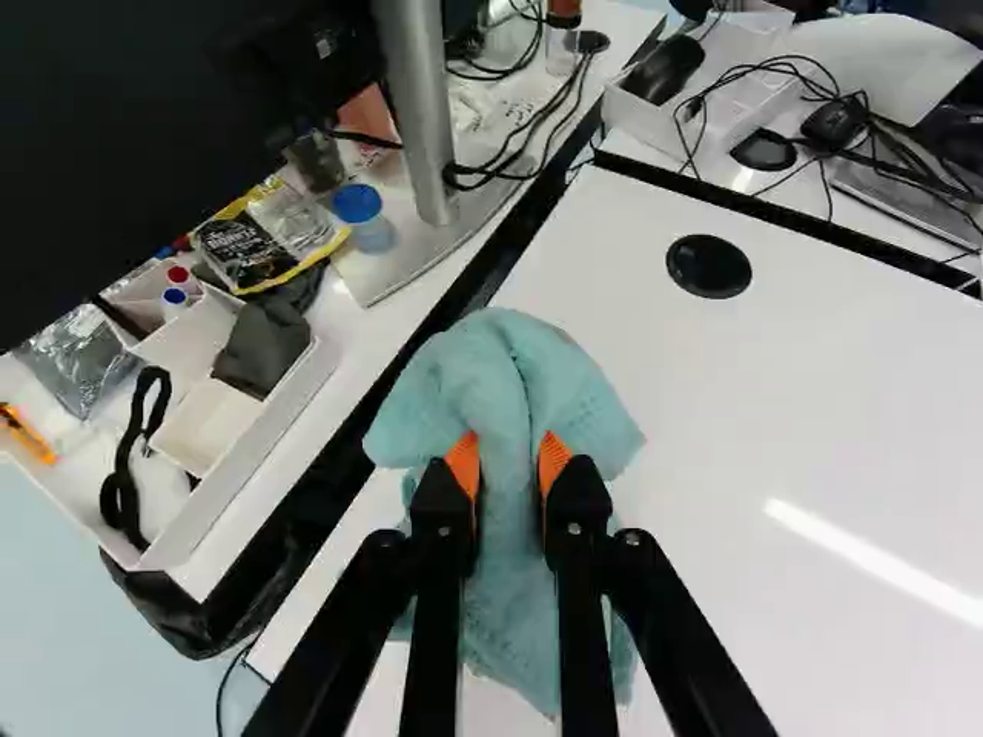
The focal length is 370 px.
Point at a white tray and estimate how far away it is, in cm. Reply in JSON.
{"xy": [209, 515], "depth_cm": 30.8}
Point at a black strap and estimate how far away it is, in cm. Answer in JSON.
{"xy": [112, 495], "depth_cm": 32.5}
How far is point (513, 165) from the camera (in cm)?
50.6
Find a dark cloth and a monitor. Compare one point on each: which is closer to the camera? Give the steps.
Dark cloth: at (264, 343), depth ≈ 33.4 cm
Monitor: at (125, 138), depth ≈ 23.0 cm
Comparison: 23.0 < 33.4
Closer to the camera: monitor
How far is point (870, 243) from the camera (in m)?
0.395
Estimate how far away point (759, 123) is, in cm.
45.4
